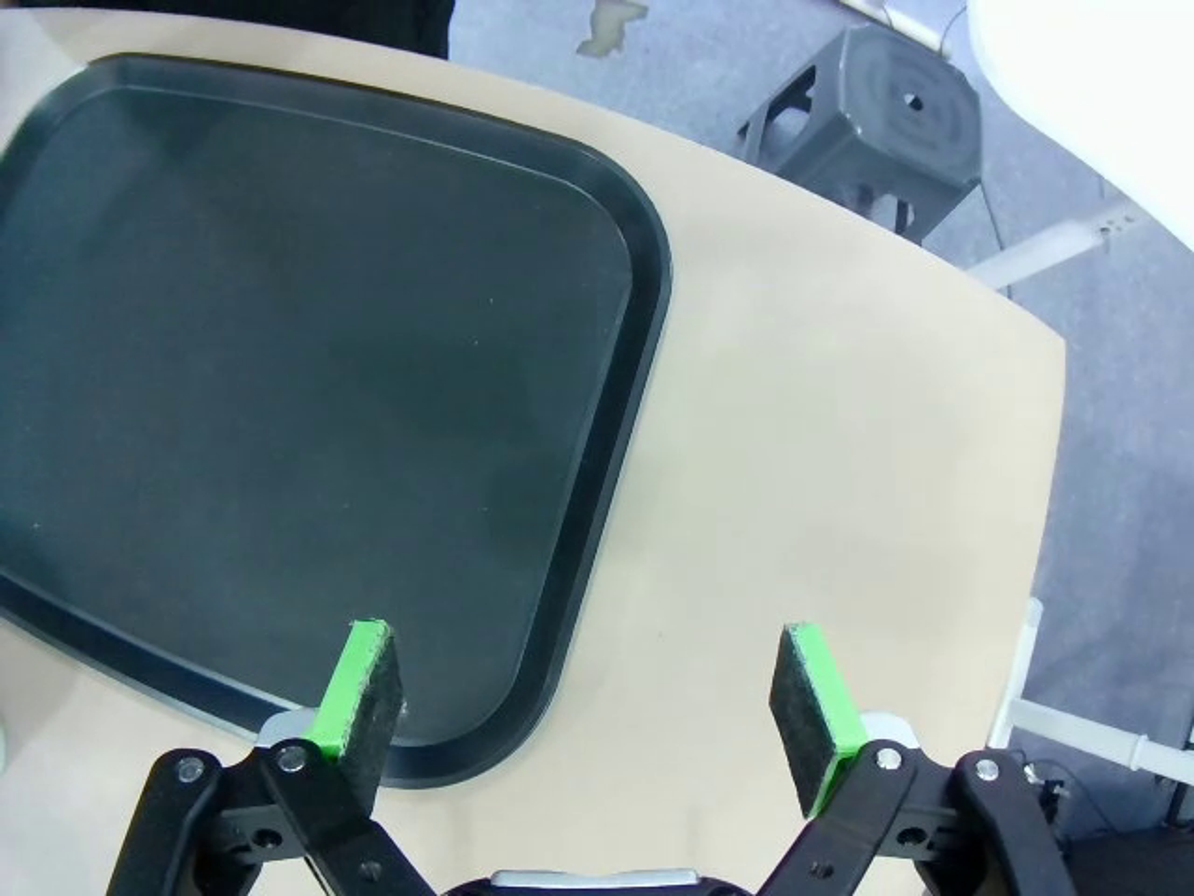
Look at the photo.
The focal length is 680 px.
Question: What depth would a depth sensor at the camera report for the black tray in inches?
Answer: 9.8

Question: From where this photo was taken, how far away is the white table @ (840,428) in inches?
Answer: 11.3

